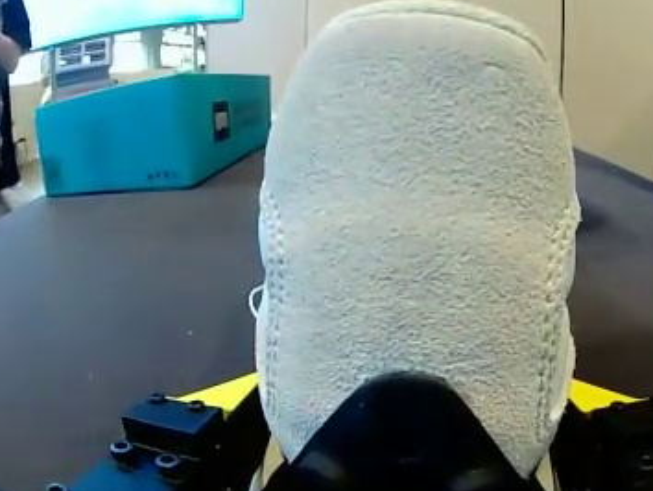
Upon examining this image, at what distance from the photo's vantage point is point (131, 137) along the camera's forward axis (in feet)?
1.479

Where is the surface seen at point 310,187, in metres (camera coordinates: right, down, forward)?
(-0.003, -0.011, 0.072)

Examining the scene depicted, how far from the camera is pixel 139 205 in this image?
0.419 m

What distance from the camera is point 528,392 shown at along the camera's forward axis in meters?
0.064

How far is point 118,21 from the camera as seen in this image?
1.188 meters

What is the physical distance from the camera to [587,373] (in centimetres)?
13.3

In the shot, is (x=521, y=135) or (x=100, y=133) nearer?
(x=521, y=135)

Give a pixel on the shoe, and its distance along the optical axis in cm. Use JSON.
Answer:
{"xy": [417, 203], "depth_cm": 6.7}

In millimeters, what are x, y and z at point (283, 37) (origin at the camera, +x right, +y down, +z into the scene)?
(-344, -1357, 2330)

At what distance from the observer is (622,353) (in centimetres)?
13.8

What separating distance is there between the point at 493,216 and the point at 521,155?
0.041 ft

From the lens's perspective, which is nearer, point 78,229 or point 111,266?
point 111,266

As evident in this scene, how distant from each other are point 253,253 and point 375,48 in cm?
22.5

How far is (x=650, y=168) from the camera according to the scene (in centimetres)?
178.8

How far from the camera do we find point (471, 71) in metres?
0.063

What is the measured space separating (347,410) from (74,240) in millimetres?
364

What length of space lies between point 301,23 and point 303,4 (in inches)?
5.09

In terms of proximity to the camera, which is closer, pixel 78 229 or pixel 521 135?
pixel 521 135
